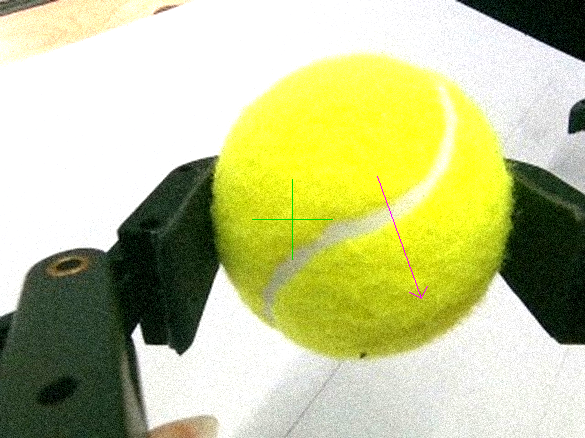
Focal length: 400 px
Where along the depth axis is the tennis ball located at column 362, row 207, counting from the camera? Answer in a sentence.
The tennis ball located at column 362, row 207 has a depth from the camera of 7.2 centimeters.
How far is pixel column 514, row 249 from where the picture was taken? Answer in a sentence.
The distance from the camera to pixel column 514, row 249 is 9.5 centimeters.
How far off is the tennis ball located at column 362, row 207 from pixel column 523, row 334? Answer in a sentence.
The estimated distance from the tennis ball located at column 362, row 207 to pixel column 523, row 334 is 18.7 centimeters.
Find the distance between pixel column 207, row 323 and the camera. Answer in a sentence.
The distance between the lens and pixel column 207, row 323 is 19.5 centimeters.
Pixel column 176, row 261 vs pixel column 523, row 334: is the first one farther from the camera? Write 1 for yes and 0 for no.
0
